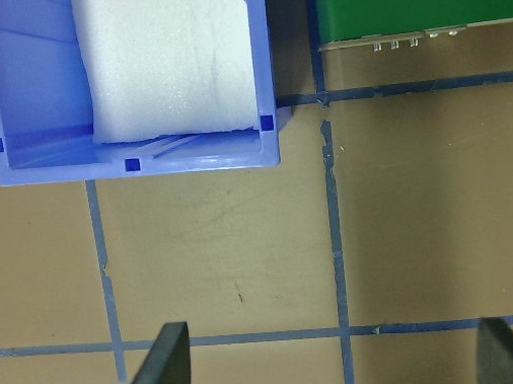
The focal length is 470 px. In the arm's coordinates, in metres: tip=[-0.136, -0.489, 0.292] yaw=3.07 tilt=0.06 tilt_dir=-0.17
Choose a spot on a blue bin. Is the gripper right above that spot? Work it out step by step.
Blue bin: at (29, 62)
Spot straight below the gripper: (325, 188)
Error right in the image ≈ -0.223 m
Error up in the image ≈ 0.117 m
Image right, in the arm's axes = (cos(yaw), sin(yaw)) = (cos(3.07), sin(3.07)) = (-0.997, 0.072)
Image up, in the arm's axes = (-sin(yaw), cos(yaw)) = (-0.072, -0.997)
Move = error right × image right + error up × image up = -0.223 × (-0.997, 0.072) + 0.117 × (-0.072, -0.997) = (0.214, -0.133) m
Target = tip + move = (-0.136, -0.489) + (0.214, -0.133) = (0.078, -0.622) m
Distance to move = √(0.214² + (-0.133)²) = 0.252 m
Lined up (within 0.02 m)? 0.252 ≥ 0.02, so no
